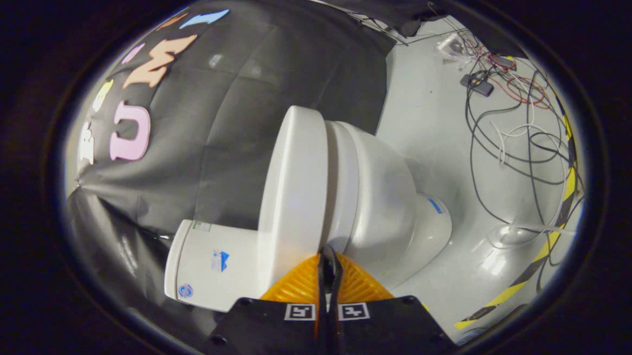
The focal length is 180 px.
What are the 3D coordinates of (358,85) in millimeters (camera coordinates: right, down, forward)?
(174, -462, 665)

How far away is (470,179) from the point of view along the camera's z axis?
316 mm

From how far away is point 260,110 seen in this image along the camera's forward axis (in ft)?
1.953

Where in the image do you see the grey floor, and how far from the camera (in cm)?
(440, 131), 43.5 cm

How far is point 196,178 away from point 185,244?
343 mm

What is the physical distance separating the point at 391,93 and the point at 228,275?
1.014 metres

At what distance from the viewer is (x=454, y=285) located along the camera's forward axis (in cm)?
24.3

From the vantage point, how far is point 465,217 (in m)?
0.302

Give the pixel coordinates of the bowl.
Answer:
[385,202]

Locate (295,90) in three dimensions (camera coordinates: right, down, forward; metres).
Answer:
(-0.082, -0.381, 0.603)

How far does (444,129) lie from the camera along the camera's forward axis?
422 mm

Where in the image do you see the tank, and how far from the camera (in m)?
(217,264), 0.354 m

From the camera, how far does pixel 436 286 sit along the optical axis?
0.946ft

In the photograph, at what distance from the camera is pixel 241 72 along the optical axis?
0.512 meters

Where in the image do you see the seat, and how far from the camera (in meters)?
(340, 175), 0.149 meters

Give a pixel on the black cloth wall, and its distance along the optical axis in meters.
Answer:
[238, 93], 0.544 meters

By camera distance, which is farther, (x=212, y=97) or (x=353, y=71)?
(x=353, y=71)

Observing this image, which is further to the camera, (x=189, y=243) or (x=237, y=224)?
(x=237, y=224)

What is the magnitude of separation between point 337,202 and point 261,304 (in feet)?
0.339

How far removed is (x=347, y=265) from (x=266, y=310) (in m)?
0.072

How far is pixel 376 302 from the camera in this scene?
61 mm

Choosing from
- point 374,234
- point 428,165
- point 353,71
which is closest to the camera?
point 374,234
